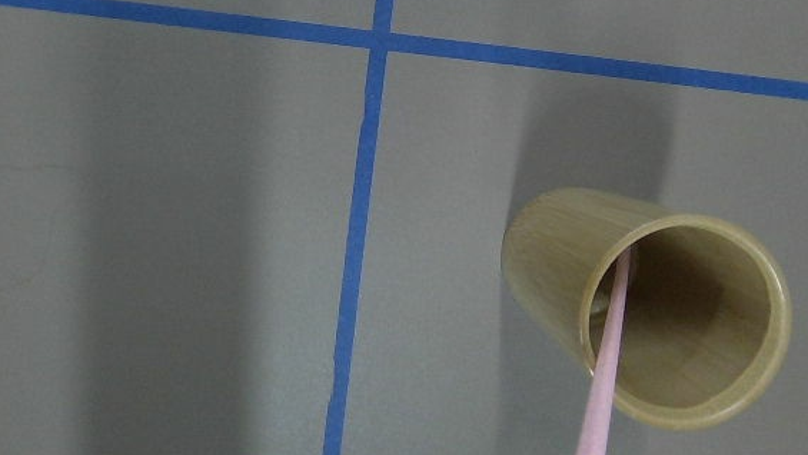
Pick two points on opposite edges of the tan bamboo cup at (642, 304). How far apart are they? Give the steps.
True size ≈ 7.6 cm
Opposite edges: (618, 407), (665, 211)
Apparent size = √((665 - 618)² + (407 - 211)²) = 202 px
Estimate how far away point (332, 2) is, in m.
0.363
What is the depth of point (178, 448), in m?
0.370
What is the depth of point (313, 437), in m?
0.373
